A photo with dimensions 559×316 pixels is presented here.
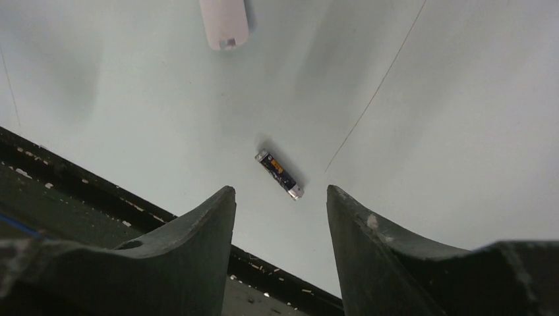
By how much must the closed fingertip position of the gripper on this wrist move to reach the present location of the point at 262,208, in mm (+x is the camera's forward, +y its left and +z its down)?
(66, 14, 20)

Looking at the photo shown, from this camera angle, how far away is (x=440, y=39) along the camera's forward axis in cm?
15.7

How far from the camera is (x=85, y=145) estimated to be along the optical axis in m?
0.226

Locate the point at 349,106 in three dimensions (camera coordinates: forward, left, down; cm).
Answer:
(17.9, -4.2, -3.3)

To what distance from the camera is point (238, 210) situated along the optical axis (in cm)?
22.0

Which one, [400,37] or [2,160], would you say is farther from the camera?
[2,160]

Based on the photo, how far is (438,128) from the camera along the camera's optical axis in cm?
17.3

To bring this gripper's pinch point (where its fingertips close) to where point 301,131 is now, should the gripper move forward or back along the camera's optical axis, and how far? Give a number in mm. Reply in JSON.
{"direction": "forward", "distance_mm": 40}

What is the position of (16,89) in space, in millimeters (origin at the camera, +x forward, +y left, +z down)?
(220, 208, -55)

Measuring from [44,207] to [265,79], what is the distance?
237 millimetres

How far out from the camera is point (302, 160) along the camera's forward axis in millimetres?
196

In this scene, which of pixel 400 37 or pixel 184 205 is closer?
pixel 400 37

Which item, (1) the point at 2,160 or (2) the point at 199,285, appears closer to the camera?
(2) the point at 199,285

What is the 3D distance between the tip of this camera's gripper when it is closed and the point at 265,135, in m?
0.058

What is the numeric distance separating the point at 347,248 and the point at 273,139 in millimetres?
111

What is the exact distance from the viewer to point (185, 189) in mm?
222

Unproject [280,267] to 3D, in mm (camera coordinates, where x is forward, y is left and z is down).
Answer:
(232, 1, 89)

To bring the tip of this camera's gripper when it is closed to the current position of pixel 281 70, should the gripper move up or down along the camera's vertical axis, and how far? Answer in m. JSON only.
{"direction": "up", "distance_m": 0.073}

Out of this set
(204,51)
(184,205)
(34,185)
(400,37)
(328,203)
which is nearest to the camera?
(328,203)

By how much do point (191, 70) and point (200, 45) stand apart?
0.059ft

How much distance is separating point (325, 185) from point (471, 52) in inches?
4.60

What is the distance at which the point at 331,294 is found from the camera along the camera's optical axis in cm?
23.4

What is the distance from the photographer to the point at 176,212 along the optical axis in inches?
9.14

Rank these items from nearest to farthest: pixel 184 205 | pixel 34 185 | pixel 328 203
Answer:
1. pixel 328 203
2. pixel 184 205
3. pixel 34 185

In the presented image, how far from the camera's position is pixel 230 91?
0.620 ft

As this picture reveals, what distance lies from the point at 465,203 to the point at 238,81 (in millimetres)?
170

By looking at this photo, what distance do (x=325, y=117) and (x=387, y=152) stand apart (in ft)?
0.152
